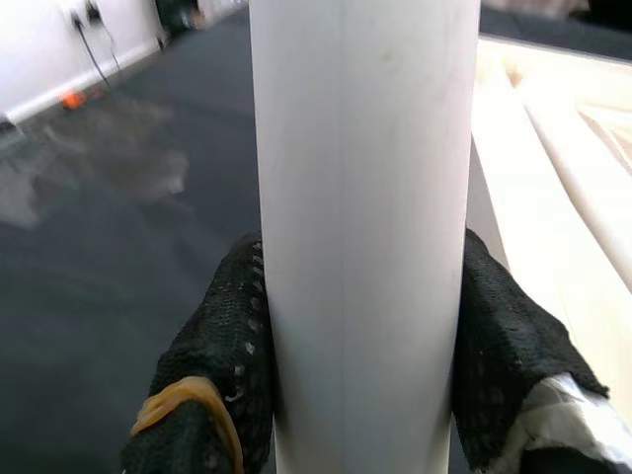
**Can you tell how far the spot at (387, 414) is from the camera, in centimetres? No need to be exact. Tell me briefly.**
About 6 centimeters.

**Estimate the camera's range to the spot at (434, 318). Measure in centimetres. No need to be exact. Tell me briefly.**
Looks like 6 centimeters.

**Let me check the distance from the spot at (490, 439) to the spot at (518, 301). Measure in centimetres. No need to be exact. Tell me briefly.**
Approximately 2 centimeters.

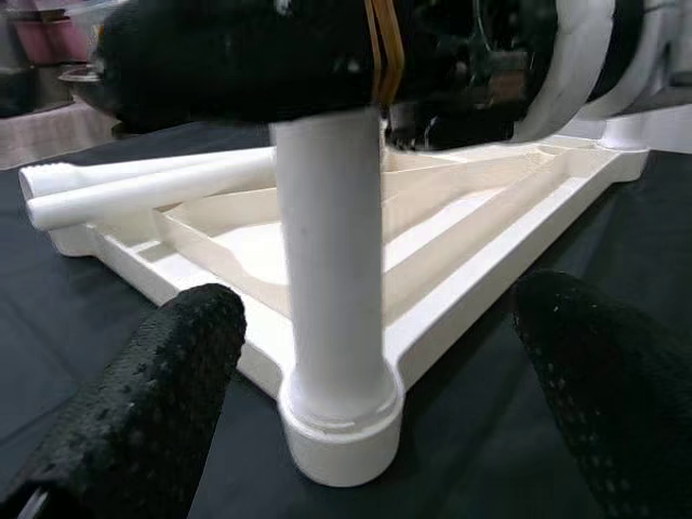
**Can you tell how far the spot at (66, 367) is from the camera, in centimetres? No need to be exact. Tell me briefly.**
About 25 centimeters.

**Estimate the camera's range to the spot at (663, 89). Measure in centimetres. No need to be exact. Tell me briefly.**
Looks like 13 centimeters.

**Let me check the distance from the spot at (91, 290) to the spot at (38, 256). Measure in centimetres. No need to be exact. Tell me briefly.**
Approximately 9 centimeters.

